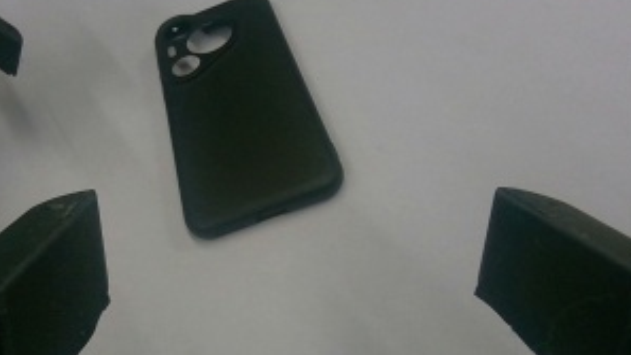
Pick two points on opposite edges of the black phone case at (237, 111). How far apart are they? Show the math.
Real size ≈ 7.3 cm
Opposite edges: (173, 134), (304, 89)
Size in pixels = √((304 − 173)² + (134 − 89)²) = 139 px
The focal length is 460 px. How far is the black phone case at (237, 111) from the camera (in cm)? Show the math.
Depth = focal length × real size / size in pixels = 460 × 7.3 / 139 = 24.2 cm
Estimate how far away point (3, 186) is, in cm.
27.8
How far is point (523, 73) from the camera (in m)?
0.222
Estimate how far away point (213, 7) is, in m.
0.295
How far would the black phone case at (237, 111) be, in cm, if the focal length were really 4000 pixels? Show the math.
Depth = focal length × real size / size in pixels = 4000 × 7.3 / 139 = 210.1 cm
